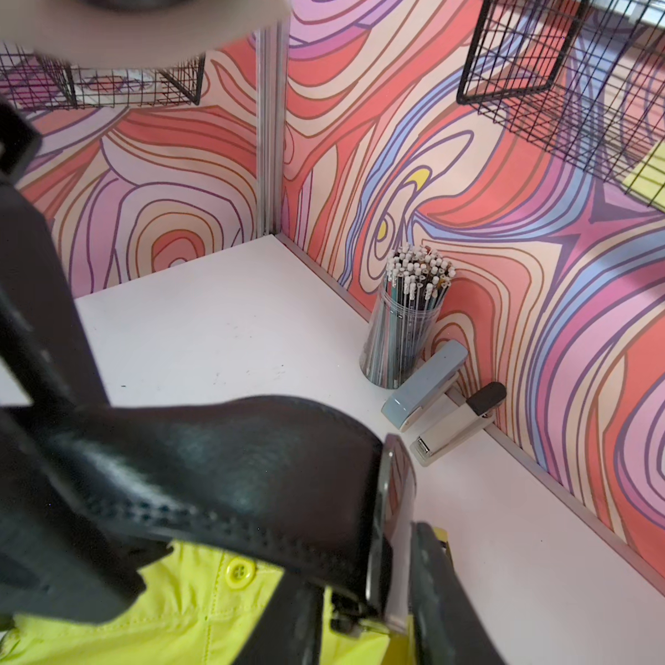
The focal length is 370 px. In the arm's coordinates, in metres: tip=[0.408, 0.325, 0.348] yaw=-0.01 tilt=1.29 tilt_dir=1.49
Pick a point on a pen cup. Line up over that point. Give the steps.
Pen cup: at (405, 327)
Where the gripper would land: below the picture
Error right in the picture ≈ 0.089 m
Error up in the picture ≈ 0.320 m
Picture right, in the arm's axes = (cos(yaw), sin(yaw)) = (cos(-0.01), sin(-0.01)) = (1.000, -0.010)
Picture up, in the arm's axes = (-sin(yaw), cos(yaw)) = (0.010, 1.000)
Move = error right · picture right + error up · picture up = 0.089 · (1.000, -0.010) + 0.320 · (0.010, 1.000) = (0.092, 0.319) m
Goal = tip + move = (0.408, 0.325) + (0.092, 0.319) = (0.500, 0.644) m
Length of the move = √(0.092² + 0.319²) = 0.332 m
Lined up before moving (within 0.02 m)? 0.332 ≥ 0.02, so no
